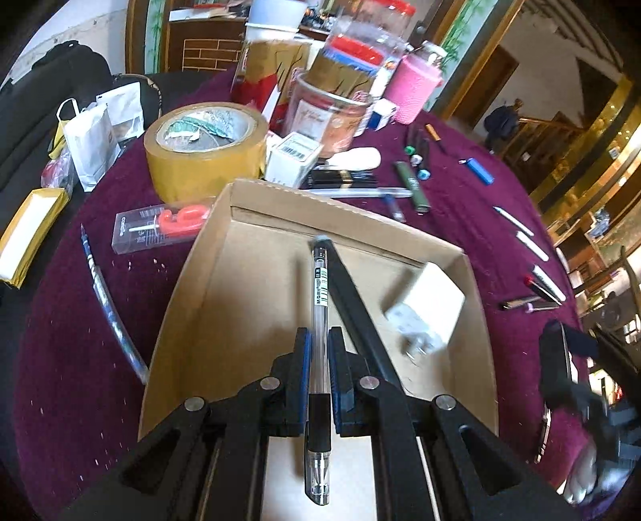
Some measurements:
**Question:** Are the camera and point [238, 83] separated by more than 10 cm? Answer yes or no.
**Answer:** Yes.

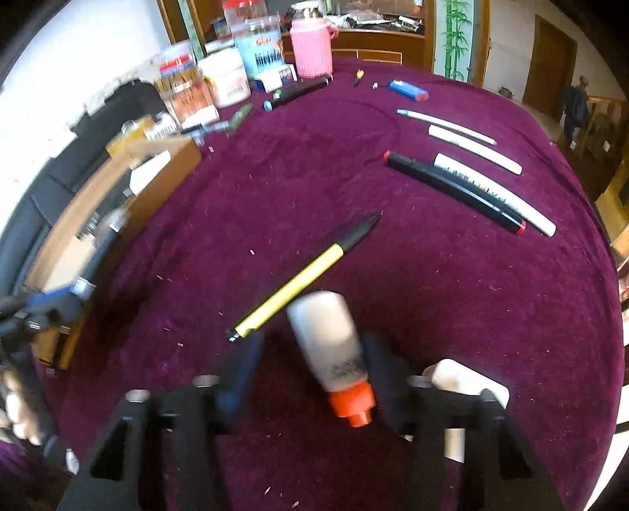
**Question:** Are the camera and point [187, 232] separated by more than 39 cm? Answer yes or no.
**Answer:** No.

